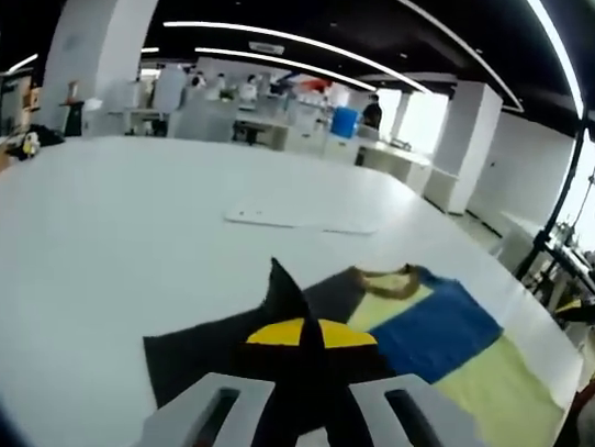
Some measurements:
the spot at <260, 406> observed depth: 5 centimetres
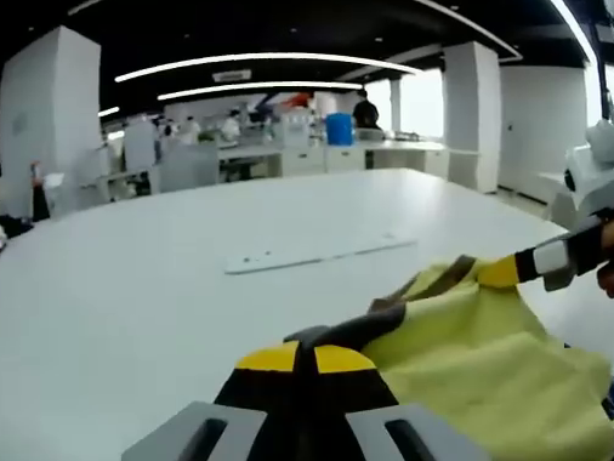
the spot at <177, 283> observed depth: 29 centimetres
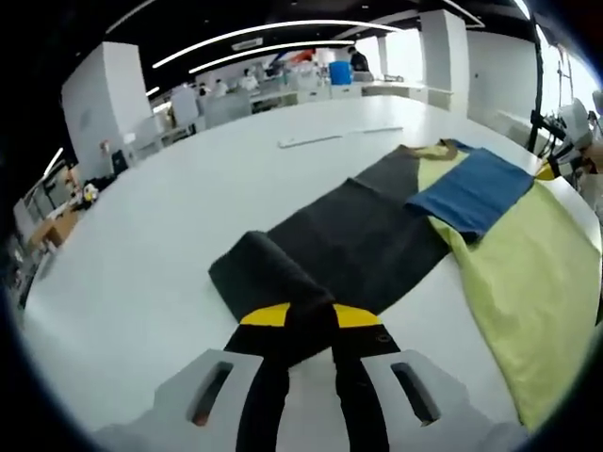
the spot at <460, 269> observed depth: 12 centimetres
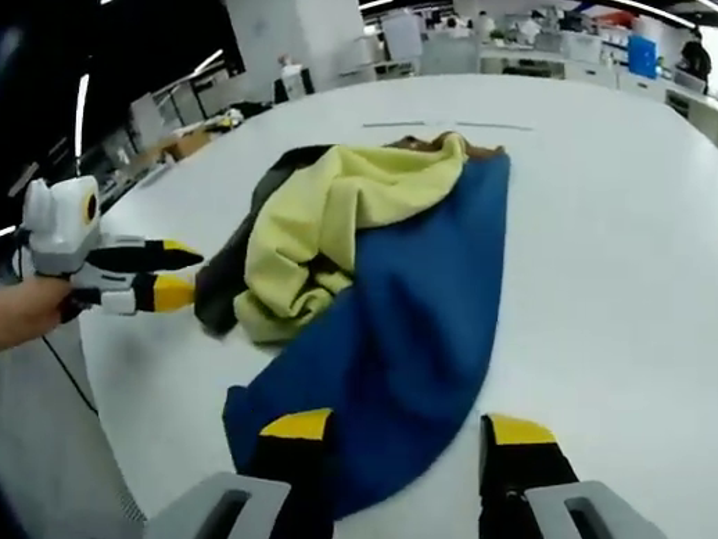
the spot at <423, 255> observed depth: 17 centimetres
